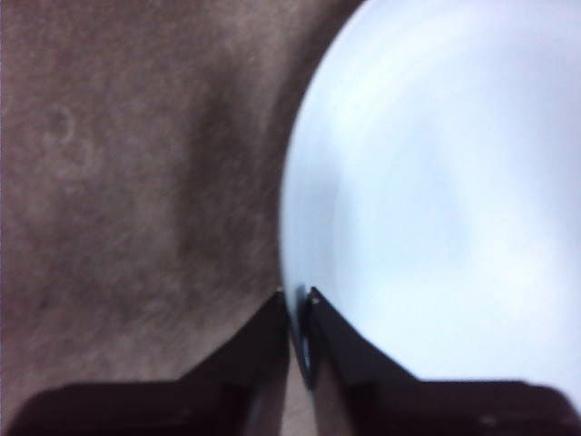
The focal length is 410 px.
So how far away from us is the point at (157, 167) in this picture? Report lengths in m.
0.131 metres.

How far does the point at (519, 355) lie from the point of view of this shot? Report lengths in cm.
14.9 centimetres.

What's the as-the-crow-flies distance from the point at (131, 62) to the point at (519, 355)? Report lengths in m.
0.166 metres.

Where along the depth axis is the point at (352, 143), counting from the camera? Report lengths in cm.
14.0 centimetres.

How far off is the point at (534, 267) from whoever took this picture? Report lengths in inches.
5.9 inches.

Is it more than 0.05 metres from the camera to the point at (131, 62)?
Yes.

